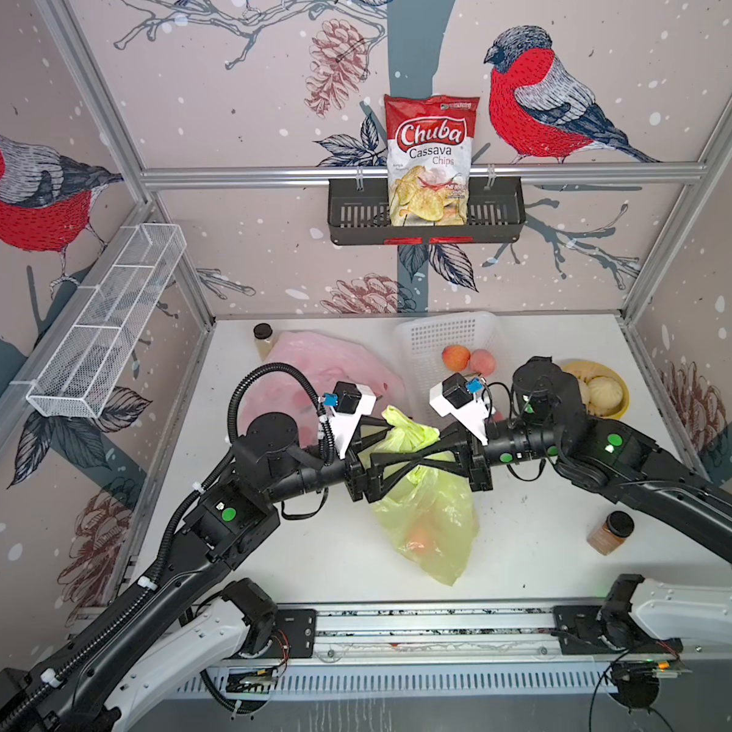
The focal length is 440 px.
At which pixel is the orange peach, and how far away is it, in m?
(455, 358), 1.064 m
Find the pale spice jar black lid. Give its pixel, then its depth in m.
(263, 331), 1.068 m
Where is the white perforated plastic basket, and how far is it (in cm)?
(421, 339), 110.4 cm
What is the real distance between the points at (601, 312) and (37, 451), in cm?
130.9
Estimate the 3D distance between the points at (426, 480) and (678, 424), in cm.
79.0
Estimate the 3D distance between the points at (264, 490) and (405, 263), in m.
0.802
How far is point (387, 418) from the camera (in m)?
0.527
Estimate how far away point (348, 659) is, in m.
0.726
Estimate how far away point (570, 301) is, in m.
1.250
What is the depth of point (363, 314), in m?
1.275
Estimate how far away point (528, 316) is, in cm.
122.5
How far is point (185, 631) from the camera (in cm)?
57.6
